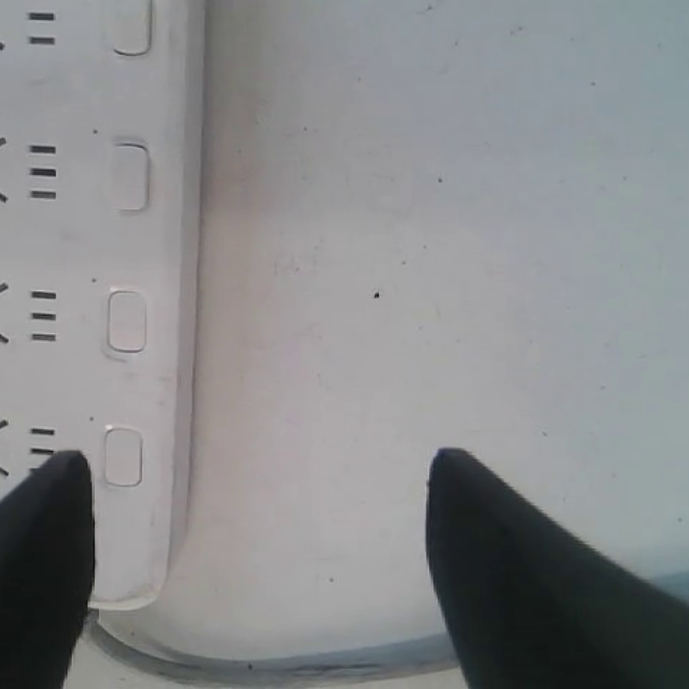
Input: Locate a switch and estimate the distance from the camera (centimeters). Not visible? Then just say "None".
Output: column 124, row 457, 22 centimeters
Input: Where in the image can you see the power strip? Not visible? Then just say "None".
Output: column 79, row 217
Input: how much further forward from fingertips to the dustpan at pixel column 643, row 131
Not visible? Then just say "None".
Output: None
